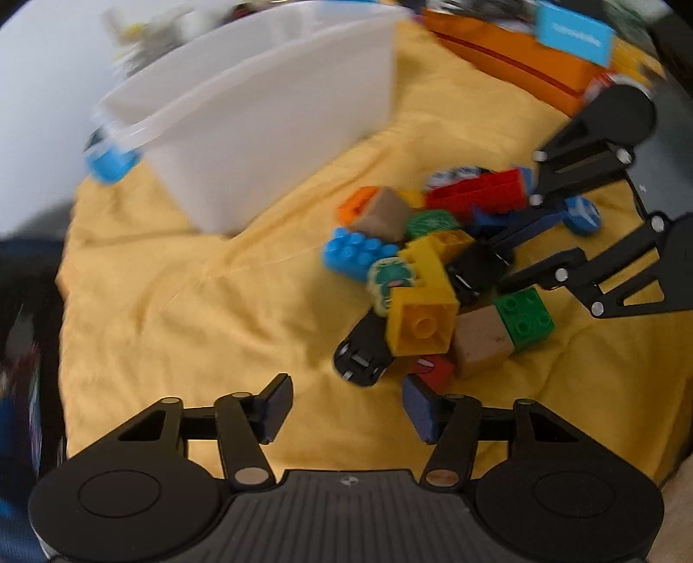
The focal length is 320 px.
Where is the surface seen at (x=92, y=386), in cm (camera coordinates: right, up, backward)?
(-20.8, -6.4, -20.0)

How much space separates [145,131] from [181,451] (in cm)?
16.4

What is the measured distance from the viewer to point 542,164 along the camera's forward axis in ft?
0.511

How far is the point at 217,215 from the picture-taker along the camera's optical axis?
0.230 m

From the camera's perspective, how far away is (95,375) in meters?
0.204

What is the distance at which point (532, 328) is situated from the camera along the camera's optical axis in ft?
0.532

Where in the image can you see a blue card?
[576, 34]

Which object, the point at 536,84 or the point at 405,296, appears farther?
the point at 536,84

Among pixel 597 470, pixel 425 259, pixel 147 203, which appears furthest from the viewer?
pixel 147 203

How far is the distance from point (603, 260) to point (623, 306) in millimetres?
25

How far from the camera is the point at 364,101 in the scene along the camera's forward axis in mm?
255

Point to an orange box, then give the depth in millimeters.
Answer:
[519,65], 299 millimeters

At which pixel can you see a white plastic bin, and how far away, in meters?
[268, 131], 0.206 meters

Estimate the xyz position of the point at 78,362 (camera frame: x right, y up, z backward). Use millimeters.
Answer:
(-237, -47, -212)

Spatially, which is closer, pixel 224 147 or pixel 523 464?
pixel 523 464

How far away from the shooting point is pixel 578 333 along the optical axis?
16.7 cm

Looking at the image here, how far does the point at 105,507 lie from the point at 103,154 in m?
0.248

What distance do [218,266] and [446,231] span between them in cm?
16.5

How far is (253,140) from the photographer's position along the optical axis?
8.00 inches

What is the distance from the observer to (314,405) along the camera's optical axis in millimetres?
177
